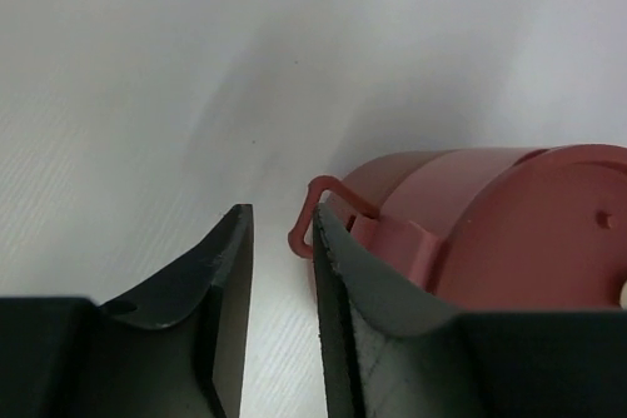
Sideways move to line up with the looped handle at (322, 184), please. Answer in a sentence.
It's 1.9 cm right.
